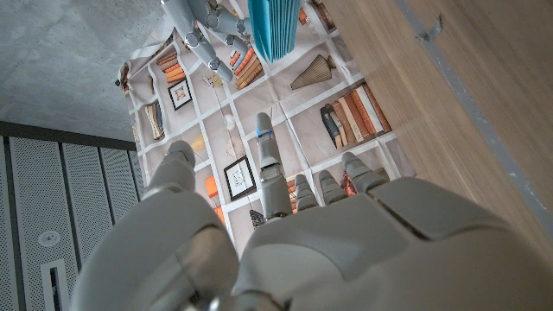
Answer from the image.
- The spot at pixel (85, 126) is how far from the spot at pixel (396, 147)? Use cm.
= 168.2
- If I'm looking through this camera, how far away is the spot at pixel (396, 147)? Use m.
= 0.475
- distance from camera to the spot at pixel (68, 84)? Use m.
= 0.945
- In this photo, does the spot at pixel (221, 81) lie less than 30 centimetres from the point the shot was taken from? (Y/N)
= N
